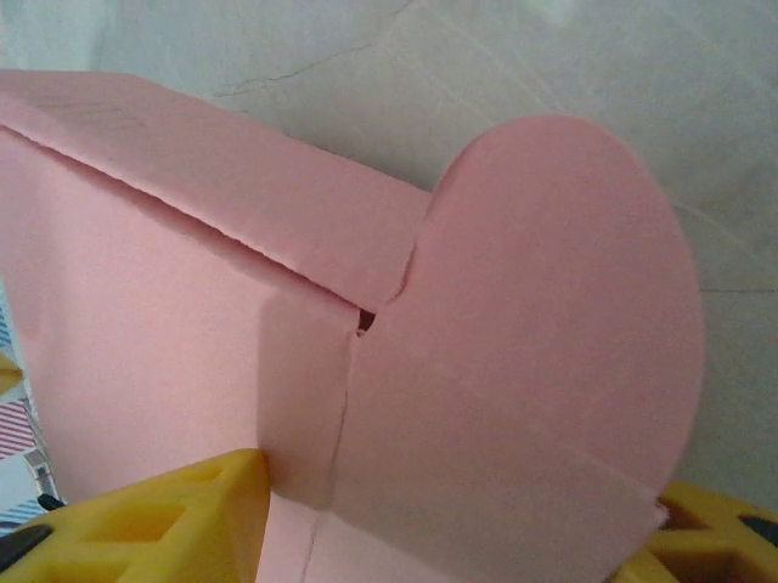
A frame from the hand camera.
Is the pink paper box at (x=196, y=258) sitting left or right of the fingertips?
left
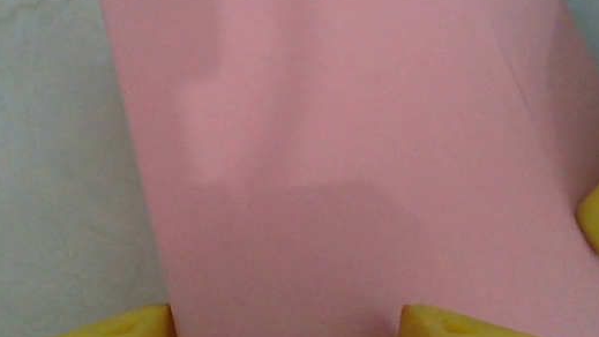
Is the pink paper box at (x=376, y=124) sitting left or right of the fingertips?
right
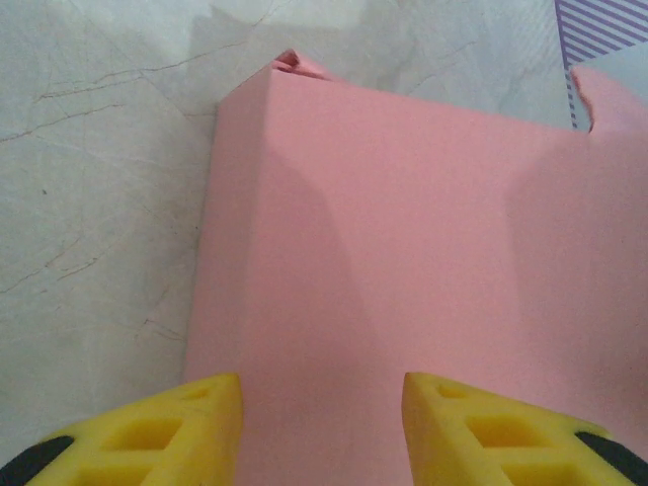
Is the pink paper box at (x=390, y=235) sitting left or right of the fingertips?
right
